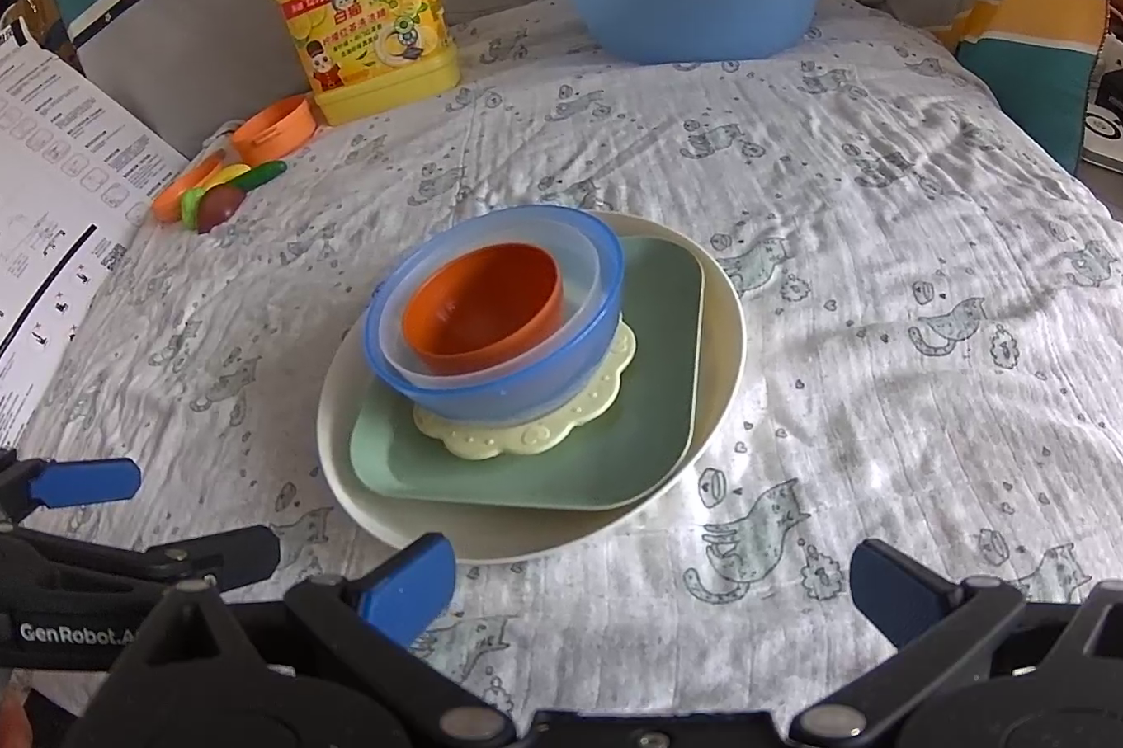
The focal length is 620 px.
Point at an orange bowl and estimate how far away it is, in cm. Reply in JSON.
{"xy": [483, 316], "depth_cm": 24.6}
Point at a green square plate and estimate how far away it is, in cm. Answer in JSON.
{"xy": [544, 468], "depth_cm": 22.3}
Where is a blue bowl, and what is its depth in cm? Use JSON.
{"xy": [496, 393], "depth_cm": 19.7}
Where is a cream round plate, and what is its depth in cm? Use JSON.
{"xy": [502, 543], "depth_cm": 20.0}
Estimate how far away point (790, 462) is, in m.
0.222
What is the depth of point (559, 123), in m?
0.421
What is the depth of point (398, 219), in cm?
37.4
